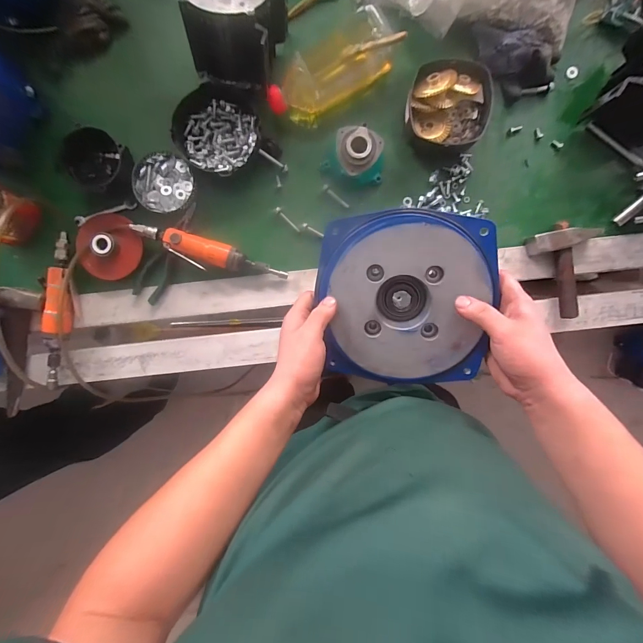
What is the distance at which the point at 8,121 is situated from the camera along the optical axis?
505 millimetres

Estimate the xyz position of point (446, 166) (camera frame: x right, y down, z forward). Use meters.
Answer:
(0.222, -0.277, 0.593)

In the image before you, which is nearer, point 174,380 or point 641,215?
point 641,215

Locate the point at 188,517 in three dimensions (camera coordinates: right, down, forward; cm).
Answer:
(-12.6, 18.5, 31.3)

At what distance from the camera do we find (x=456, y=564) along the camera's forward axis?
214 mm

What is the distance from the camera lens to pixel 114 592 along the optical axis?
289 millimetres

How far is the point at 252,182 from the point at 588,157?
60.6cm

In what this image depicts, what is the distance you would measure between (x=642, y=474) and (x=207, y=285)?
2.022 feet

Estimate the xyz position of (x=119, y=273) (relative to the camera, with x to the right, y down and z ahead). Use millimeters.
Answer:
(-353, -84, 582)

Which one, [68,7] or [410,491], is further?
[68,7]

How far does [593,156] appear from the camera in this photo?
60.5cm

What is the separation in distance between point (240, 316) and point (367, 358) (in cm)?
97.0

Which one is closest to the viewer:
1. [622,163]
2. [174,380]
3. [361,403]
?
[361,403]

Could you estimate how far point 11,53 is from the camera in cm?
50.9

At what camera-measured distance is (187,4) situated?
1.478ft

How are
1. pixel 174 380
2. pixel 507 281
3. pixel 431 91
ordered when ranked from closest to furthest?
pixel 507 281
pixel 431 91
pixel 174 380

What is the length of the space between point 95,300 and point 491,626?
69.4 centimetres

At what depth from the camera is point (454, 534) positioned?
232mm

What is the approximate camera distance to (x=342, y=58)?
1.889 feet

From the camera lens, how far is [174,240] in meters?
0.561

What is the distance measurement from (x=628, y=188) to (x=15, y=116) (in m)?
1.037

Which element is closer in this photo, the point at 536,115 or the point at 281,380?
the point at 281,380

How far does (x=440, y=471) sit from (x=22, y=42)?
80.8 cm
